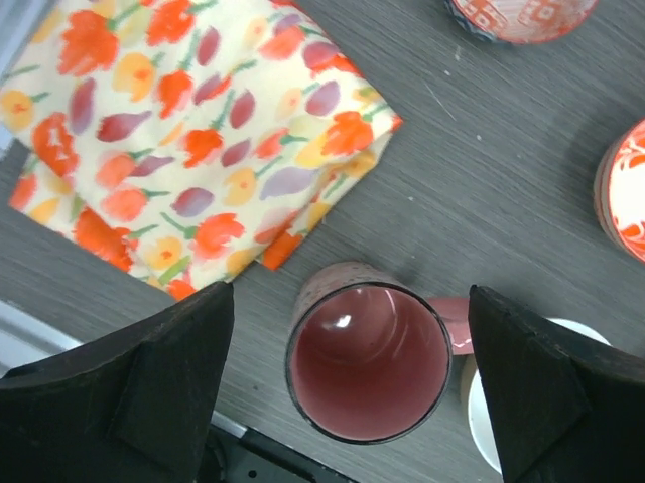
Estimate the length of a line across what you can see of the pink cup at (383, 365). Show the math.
Actual span ≈ 8.6 cm
Edge pixels: (294, 326), (443, 392)
Span in pixels = √((443 − 294)² + (392 − 326)²) = 163 px
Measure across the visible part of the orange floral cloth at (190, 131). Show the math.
Actual span ≈ 22.6 cm
Edge pixels: (40, 26), (319, 221)
Span in pixels = √((319 − 40)² + (221 − 26)²) = 340 px
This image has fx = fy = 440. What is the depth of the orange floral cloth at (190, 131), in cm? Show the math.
Depth = focal length × actual span / span in pixels = 440 × 22.6 / 340 = 29.2 cm
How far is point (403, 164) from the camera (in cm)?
33.8
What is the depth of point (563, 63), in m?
0.347
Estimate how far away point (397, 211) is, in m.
0.339
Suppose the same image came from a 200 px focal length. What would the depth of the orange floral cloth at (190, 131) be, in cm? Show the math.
Depth = focal length × actual span / span in pixels = 200 × 22.6 / 340 = 13.3 cm
